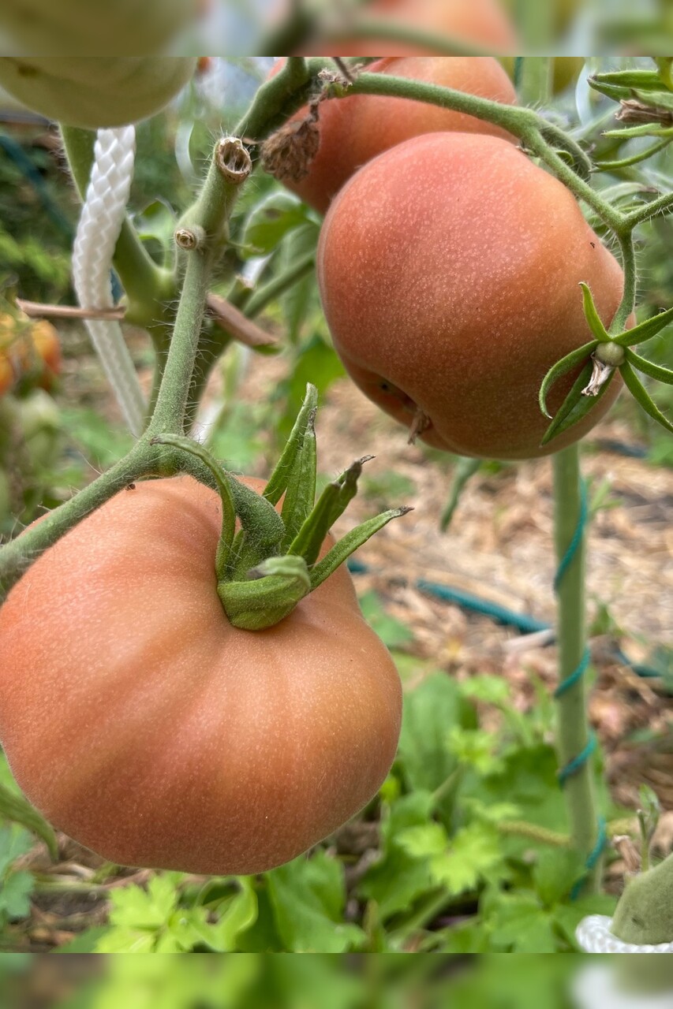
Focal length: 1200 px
Relative to the camera, the ripe tomato at pixel <463, 291> sits at a depth of 0.283m.
Measured across, the tomato calyx at pixel <286, 536> comes to 0.050m.
Side to side, the width of the ripe tomato at pixel <463, 291> is about 0.080m.
Seen from the camera, of the tomato calyx at pixel <286, 536> and the braided white cord at pixel <100, 262> the further one is the braided white cord.
The ripe tomato at pixel <463, 291> and the tomato calyx at pixel <286, 536> are 0.071m apart.
The breadth of the braided white cord at pixel <100, 262> is about 0.010m.
